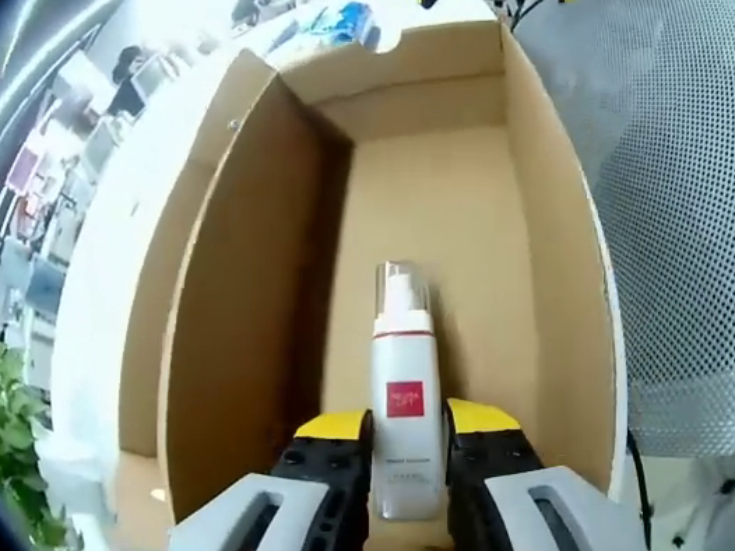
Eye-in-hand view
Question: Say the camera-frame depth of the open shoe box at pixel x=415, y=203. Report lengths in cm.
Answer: 19.0

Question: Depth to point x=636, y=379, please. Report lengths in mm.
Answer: 106

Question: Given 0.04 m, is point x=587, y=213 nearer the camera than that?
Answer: No.

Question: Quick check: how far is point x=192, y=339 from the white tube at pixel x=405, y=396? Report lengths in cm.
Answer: 9.3

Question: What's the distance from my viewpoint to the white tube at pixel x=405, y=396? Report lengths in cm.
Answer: 10.5

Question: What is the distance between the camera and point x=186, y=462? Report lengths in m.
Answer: 0.091

